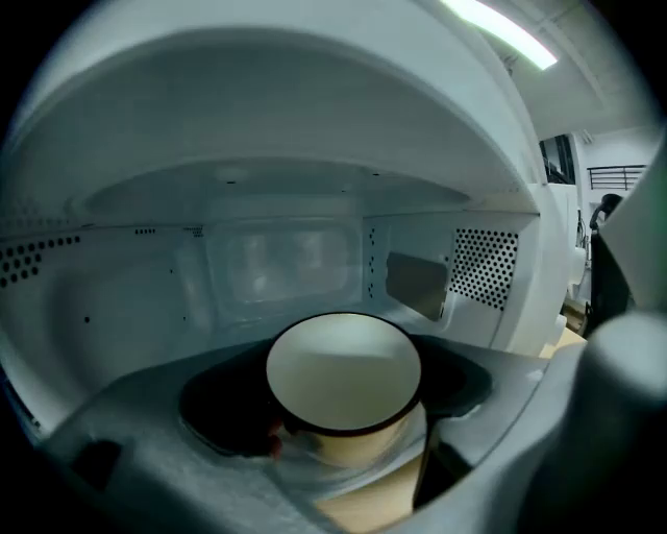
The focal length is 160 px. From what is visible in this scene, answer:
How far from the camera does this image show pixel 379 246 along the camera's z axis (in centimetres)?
27.0

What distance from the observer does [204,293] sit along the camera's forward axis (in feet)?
0.69

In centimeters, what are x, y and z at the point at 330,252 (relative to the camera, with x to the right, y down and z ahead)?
(-1.2, -2.3, 30.2)

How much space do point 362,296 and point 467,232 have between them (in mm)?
242

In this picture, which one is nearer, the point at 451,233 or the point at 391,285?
the point at 451,233

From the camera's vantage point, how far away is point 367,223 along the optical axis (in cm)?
29.8

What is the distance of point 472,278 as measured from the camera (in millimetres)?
122

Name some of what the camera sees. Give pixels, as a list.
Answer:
- cream cup [344,364]

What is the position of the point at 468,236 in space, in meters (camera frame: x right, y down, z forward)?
(0.125, -0.028, 0.124)

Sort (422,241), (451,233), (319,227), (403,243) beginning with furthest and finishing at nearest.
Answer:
(319,227), (403,243), (422,241), (451,233)

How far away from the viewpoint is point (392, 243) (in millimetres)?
239

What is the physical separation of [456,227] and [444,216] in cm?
2.1

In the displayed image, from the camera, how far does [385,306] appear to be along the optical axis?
26.4 centimetres

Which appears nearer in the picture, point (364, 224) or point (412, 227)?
point (412, 227)

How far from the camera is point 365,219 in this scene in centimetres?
30.3

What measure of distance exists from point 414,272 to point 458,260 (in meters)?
0.07

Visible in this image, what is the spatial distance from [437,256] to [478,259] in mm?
50

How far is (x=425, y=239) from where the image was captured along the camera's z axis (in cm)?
17.7
